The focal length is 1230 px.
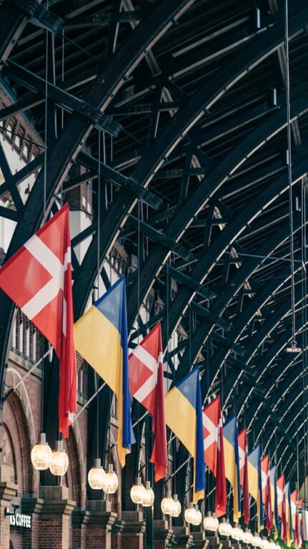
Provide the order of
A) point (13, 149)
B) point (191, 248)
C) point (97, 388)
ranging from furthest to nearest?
point (191, 248)
point (97, 388)
point (13, 149)

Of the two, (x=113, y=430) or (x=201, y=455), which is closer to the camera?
(x=201, y=455)

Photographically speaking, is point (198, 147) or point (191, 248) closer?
point (198, 147)

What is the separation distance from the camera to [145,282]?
31241mm

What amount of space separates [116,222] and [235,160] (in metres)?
5.16

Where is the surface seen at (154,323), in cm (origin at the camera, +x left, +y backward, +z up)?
(-2, -3663, -147)

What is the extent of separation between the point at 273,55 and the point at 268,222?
9.75 meters

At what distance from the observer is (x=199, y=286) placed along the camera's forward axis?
117ft

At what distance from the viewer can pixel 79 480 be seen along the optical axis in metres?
31.1

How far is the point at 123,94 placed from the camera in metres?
27.3

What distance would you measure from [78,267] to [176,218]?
395 centimetres

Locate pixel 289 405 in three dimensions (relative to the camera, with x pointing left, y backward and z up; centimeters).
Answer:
(-735, -6674, -712)

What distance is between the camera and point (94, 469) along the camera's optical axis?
85.6 feet

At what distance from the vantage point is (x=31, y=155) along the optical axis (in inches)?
1106

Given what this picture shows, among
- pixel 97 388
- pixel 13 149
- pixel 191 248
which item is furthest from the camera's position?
pixel 191 248

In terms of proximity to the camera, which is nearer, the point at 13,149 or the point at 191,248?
the point at 13,149

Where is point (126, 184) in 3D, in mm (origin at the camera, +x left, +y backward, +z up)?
(615, -27204, 1986)

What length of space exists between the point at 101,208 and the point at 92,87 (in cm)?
444

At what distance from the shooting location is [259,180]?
118 ft

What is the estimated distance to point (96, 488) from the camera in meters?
26.4

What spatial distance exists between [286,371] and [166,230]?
35890mm

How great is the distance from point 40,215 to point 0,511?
5.47 metres

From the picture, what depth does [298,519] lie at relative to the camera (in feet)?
214
